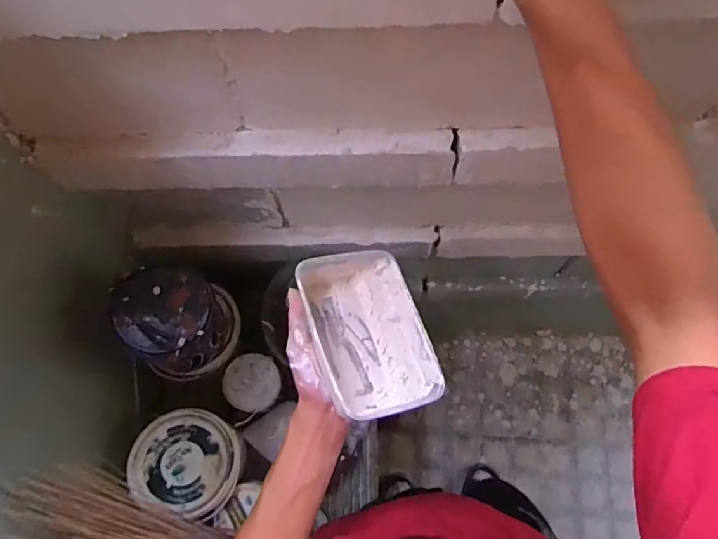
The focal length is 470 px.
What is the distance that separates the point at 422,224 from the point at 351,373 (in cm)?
49.7

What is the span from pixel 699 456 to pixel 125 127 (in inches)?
26.99

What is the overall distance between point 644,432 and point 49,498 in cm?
73.4

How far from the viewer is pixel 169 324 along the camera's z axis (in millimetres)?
730

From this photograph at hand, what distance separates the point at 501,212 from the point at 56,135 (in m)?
0.699

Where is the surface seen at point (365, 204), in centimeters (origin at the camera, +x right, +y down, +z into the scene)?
(1.3, -12.5, 91.0)

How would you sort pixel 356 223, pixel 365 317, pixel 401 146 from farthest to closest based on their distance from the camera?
pixel 356 223 > pixel 401 146 > pixel 365 317

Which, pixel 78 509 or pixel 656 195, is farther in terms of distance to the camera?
pixel 78 509

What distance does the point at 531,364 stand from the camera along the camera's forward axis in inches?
62.60

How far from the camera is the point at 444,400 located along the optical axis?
1.517 m

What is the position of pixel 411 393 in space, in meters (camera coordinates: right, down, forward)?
(0.054, 0.126, 0.472)

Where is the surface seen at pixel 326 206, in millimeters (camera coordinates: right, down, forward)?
(-61, -122, 908)

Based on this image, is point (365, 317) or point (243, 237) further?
point (243, 237)

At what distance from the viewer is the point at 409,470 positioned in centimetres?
145.3

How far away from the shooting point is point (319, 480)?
453mm

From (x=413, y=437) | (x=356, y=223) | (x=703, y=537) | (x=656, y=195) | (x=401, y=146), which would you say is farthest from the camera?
(x=413, y=437)

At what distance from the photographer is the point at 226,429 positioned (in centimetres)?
83.7

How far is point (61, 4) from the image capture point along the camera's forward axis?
0.428 metres

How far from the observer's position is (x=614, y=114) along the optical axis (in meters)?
0.262

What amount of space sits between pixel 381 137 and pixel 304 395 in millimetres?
365

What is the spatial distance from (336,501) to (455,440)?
2.102 ft

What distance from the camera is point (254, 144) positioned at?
63.9 cm

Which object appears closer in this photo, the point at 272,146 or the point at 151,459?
the point at 272,146
